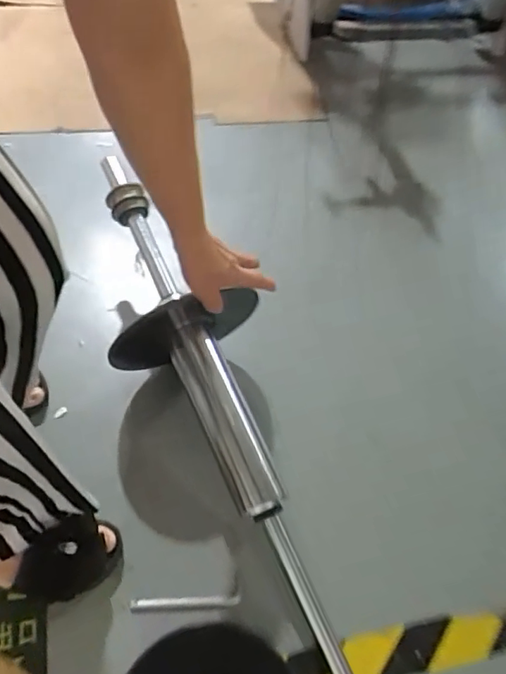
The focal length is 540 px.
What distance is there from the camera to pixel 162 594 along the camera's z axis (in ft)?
2.406

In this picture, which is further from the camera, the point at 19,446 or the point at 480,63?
the point at 480,63

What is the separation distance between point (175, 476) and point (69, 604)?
8.44 inches

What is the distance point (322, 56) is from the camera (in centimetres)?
147.2

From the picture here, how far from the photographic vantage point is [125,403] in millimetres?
879

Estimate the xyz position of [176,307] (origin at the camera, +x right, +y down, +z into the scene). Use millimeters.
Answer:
(-119, -46, 824)

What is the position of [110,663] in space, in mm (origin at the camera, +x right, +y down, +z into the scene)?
(-180, 410, 684)

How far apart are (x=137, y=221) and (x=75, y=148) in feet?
1.460

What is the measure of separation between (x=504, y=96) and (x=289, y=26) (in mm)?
712

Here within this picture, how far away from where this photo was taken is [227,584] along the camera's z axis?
29.26 inches

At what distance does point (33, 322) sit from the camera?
540 mm

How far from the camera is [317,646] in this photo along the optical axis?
70.1cm

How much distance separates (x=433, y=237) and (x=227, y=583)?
0.768m

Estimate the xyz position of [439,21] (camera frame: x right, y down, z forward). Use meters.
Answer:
(0.556, -0.950, 1.628)

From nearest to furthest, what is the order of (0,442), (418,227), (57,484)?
(0,442)
(57,484)
(418,227)

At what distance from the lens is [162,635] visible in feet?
2.330

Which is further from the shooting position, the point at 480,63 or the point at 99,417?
the point at 480,63

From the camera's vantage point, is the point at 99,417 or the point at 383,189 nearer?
the point at 99,417

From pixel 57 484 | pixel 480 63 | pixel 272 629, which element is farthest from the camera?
pixel 480 63

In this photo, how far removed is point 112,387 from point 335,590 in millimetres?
540

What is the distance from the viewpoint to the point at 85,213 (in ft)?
3.948

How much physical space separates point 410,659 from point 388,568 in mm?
182

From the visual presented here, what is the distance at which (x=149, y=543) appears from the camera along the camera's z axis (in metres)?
0.769
